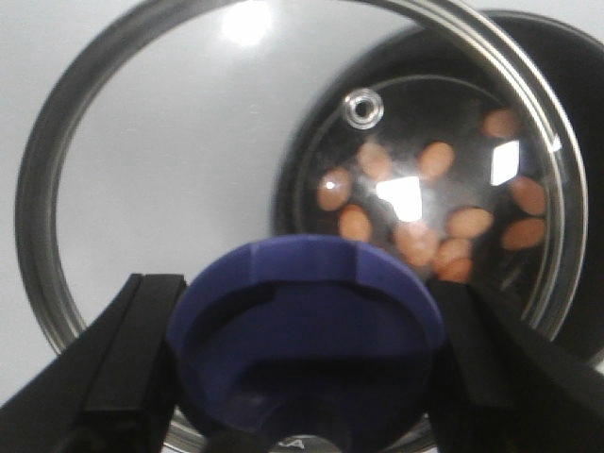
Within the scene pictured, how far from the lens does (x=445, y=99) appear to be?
272mm

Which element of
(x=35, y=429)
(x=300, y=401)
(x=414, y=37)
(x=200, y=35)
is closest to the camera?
(x=35, y=429)

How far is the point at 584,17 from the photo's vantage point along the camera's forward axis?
0.888ft

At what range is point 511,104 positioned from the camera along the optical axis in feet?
0.589

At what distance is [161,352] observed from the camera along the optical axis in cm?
8.9

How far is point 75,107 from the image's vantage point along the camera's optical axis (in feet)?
0.435

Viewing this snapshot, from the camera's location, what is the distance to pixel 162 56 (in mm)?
268

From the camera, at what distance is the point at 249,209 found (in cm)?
28.0

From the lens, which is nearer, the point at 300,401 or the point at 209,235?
the point at 300,401

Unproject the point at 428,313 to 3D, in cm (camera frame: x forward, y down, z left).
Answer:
(9.2, 2.1, -2.5)

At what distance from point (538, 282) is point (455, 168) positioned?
0.094 m

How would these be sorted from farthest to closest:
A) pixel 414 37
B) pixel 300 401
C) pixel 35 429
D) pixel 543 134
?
pixel 414 37 → pixel 543 134 → pixel 300 401 → pixel 35 429

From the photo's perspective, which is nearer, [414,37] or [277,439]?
[277,439]

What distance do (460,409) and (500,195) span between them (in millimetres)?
218

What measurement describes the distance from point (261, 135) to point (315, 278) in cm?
19.8

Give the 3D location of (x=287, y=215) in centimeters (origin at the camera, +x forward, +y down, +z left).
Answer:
(28.1, 0.6, 0.9)

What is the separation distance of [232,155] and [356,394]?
20.0cm

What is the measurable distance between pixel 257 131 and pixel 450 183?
120 millimetres

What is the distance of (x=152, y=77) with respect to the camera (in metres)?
0.269

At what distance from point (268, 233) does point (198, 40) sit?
0.120 m

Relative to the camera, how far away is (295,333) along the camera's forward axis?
9.2 centimetres

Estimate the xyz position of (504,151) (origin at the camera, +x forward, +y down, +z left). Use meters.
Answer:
(0.276, -0.032, -0.120)
